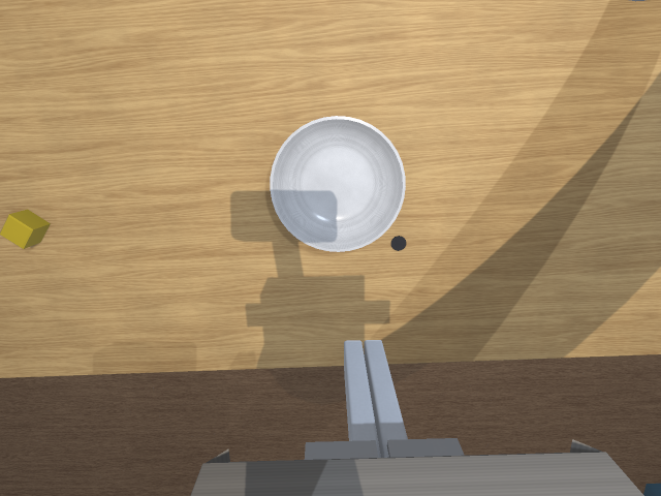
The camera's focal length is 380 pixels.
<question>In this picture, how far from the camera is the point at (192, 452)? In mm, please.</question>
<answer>1509 mm</answer>
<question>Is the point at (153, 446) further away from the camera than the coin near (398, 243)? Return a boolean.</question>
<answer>true</answer>
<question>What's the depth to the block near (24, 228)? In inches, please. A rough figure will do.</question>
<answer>17 in</answer>
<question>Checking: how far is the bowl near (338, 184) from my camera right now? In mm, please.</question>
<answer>423 mm</answer>
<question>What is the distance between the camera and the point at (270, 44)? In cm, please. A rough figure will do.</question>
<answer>38 cm</answer>
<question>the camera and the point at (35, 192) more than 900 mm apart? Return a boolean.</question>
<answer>false</answer>
